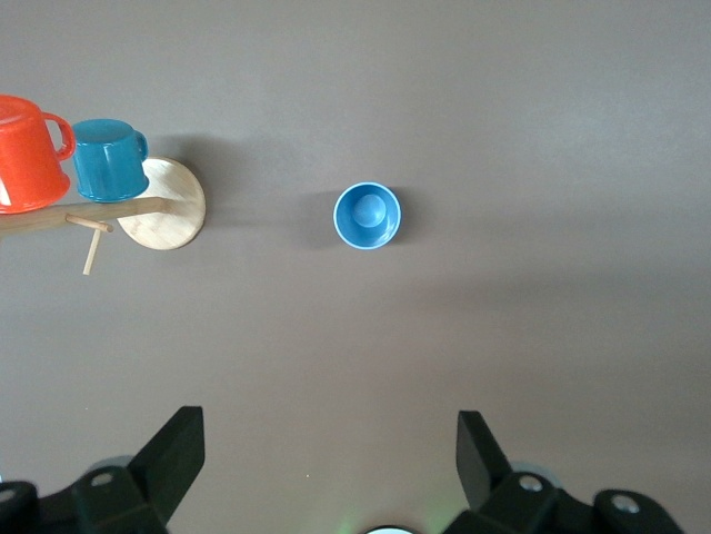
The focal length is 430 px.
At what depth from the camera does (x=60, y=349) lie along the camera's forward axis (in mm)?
671

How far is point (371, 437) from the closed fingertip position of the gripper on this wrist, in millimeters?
556

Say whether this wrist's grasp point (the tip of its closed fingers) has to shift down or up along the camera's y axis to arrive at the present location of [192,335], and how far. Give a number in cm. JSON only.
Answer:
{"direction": "down", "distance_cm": 3.5}

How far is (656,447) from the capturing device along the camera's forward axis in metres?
0.666

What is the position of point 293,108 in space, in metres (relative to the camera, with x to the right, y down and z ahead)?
(-0.088, -0.222, 0.583)

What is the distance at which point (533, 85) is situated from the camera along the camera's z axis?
0.565 metres

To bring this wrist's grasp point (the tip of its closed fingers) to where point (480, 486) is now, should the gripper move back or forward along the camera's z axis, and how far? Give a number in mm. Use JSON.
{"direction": "back", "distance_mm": 42}

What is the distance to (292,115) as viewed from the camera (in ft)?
1.919

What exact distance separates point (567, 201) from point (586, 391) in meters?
0.290

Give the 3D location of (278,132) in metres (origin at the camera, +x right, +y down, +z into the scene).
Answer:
(-0.111, -0.191, 0.591)

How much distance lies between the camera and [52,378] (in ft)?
2.239

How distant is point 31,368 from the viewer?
0.680 m

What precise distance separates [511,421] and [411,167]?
41.7 cm

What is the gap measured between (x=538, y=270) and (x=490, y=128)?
0.211m

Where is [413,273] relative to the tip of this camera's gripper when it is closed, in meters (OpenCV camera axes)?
(0.090, -0.060, 0.460)

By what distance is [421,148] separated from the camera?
588 millimetres

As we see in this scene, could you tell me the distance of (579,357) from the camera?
64.1 centimetres

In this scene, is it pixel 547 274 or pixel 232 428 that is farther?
pixel 232 428

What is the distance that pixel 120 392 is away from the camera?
683 millimetres

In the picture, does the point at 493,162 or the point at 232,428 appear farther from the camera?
the point at 232,428

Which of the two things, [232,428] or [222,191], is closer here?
[222,191]

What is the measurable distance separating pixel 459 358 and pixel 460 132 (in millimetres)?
326

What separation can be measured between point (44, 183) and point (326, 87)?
35.5 cm

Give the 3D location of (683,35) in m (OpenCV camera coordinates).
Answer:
(0.414, -0.301, 0.546)

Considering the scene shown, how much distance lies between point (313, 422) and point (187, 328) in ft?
0.802
